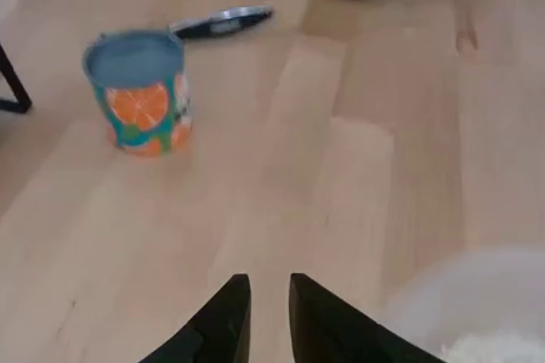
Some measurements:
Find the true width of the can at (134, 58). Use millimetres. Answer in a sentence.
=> The physical width of the can at (134, 58) comes out to 58 millimetres.
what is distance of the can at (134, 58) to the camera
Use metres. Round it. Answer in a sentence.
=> The can at (134, 58) is at a depth of 0.26 metres.
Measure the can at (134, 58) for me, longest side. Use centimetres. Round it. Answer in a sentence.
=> In the real world, the longest dimension of the can at (134, 58) is about 9 centimetres.
